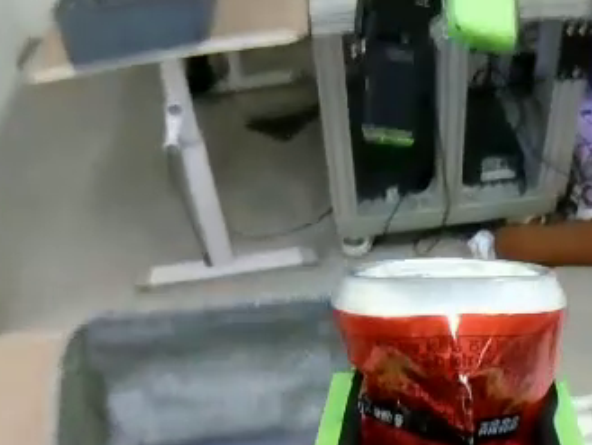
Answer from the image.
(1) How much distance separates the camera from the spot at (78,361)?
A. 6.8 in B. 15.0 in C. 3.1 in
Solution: B
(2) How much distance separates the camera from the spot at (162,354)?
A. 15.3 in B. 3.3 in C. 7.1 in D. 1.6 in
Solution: A
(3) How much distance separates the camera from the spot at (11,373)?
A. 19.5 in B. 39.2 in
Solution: A
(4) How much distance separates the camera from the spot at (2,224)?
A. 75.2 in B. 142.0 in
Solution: A
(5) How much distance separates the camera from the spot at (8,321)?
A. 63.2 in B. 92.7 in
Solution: A
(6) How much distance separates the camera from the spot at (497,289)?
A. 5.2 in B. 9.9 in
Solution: A
